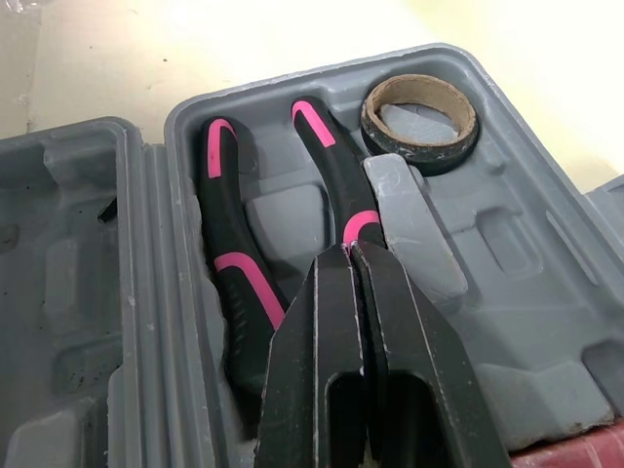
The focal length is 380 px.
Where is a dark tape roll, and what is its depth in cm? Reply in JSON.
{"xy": [436, 158], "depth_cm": 13.0}
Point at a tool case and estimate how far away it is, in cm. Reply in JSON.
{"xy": [113, 343], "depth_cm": 10.9}
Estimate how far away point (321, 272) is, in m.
0.077
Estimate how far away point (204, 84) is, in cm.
17.6
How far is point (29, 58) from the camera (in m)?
0.190
